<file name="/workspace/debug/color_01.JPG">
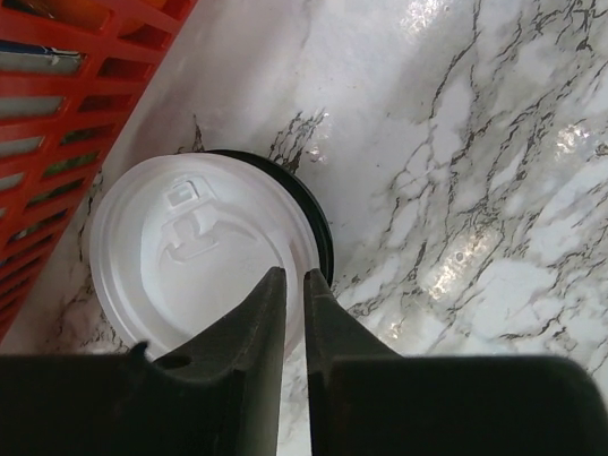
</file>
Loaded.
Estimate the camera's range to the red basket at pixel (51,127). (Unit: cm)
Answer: About 14 centimeters
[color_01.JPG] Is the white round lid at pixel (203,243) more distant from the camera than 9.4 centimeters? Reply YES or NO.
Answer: YES
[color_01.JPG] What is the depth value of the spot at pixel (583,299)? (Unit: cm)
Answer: About 20 centimeters
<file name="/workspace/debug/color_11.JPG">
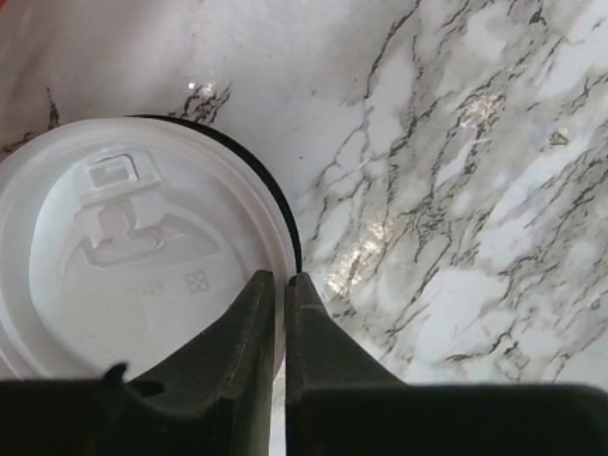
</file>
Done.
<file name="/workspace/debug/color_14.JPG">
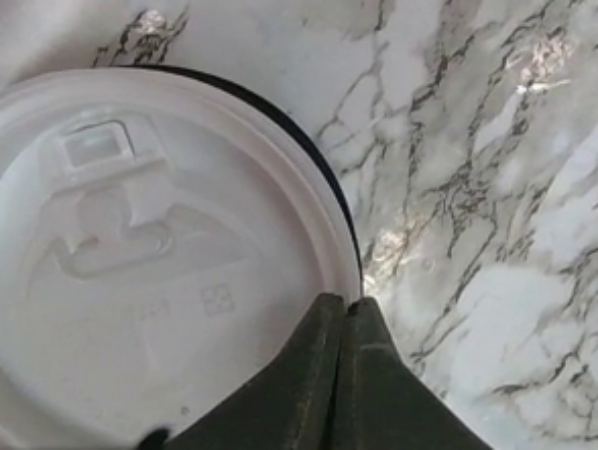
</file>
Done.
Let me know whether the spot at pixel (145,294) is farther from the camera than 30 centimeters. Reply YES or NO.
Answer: NO
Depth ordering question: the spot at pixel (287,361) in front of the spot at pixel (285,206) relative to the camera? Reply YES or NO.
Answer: YES
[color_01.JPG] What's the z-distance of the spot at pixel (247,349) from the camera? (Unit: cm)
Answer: About 8 centimeters
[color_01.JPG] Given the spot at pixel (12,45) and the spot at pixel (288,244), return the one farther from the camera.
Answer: The spot at pixel (288,244)
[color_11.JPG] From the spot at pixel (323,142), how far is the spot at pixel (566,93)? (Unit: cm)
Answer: About 9 centimeters
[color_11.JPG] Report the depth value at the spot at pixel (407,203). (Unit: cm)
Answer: About 20 centimeters
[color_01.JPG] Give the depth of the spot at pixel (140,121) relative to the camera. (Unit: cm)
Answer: About 21 centimeters
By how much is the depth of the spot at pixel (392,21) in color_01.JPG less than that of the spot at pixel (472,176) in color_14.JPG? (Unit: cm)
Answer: 3 centimeters
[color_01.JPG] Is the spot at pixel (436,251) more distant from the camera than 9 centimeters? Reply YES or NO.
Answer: YES
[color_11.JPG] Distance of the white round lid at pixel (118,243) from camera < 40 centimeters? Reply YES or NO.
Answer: YES
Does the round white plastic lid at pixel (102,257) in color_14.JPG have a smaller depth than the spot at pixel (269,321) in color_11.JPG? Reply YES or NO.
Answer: NO
